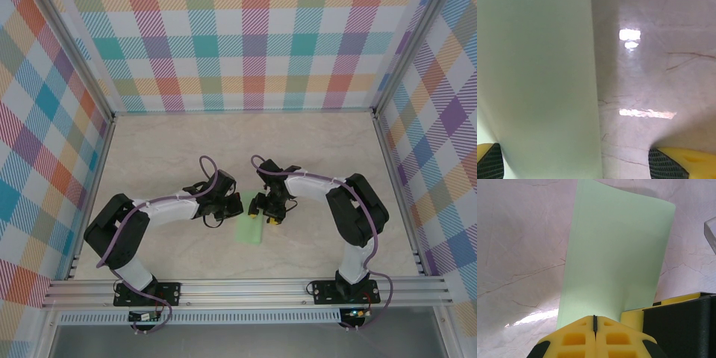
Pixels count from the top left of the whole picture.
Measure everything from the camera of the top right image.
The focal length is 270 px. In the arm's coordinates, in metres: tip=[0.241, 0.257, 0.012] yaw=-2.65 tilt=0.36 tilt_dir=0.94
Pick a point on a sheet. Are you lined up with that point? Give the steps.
Sheet: at (497, 28)
Where the gripper would land: (582, 148)
Error right in the image ≈ -0.026 m
Error up in the image ≈ 0.045 m
Image right, in the arm's axes = (cos(yaw), sin(yaw)) = (cos(-2.65), sin(-2.65)) = (-0.882, -0.472)
Image up, in the arm's axes = (-sin(yaw), cos(yaw)) = (0.472, -0.882)
Move = error right × image right + error up × image up = -0.026 × (-0.882, -0.472) + 0.045 × (0.472, -0.882) = (0.044, -0.027) m
New position = tip + move = (0.241, 0.257) + (0.044, -0.027) = (0.285, 0.230) m
Length of the move = √(0.044² + (-0.027)²) = 0.052 m
Lined up (within 0.02 m)? 0.052 ≥ 0.02, so no
